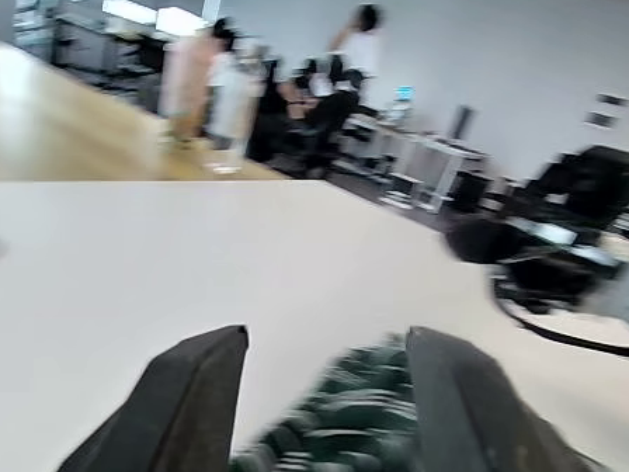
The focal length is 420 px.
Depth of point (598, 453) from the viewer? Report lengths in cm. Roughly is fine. The depth is 30 cm.
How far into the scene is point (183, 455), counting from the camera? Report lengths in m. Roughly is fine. Roughly 0.06 m from the viewpoint.
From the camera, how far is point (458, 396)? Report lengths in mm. I'd estimate 65 mm.
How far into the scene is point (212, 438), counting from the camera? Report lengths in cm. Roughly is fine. About 7 cm from the camera.
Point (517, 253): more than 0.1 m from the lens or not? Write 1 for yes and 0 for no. 1
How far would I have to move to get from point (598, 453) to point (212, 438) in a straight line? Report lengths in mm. Approximately 351 mm.
